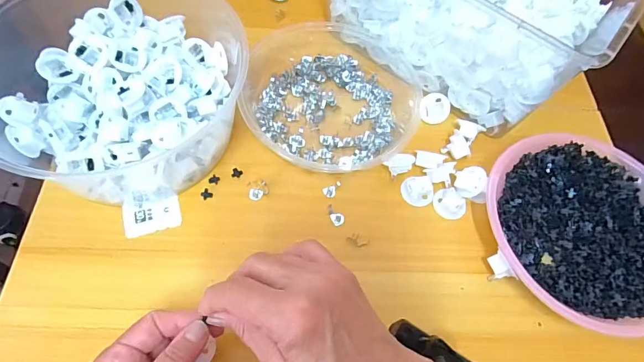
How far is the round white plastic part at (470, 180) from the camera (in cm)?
39.9
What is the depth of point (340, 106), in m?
0.414
